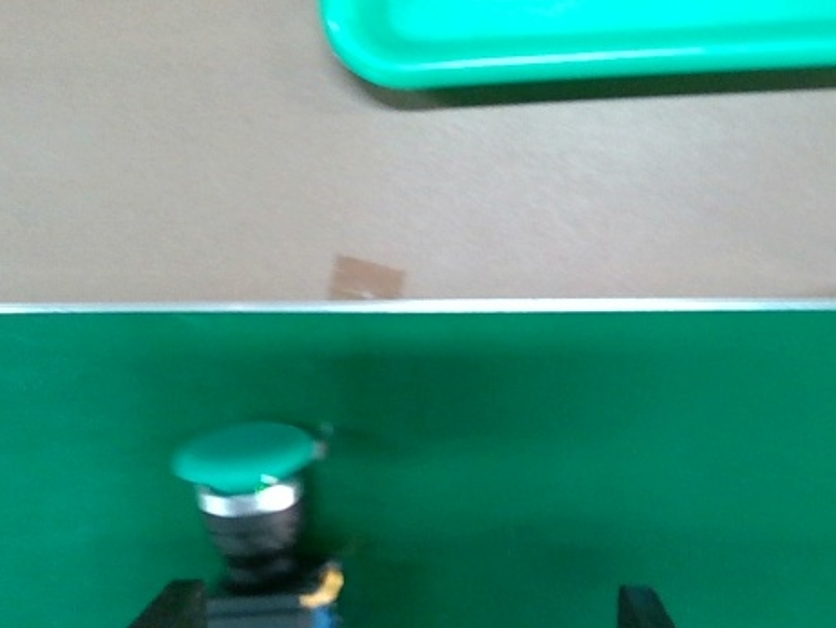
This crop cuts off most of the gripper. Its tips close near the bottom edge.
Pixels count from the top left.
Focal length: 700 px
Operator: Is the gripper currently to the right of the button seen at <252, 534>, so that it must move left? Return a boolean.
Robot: true
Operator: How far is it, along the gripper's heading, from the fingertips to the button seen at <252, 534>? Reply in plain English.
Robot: About 1.5 in.
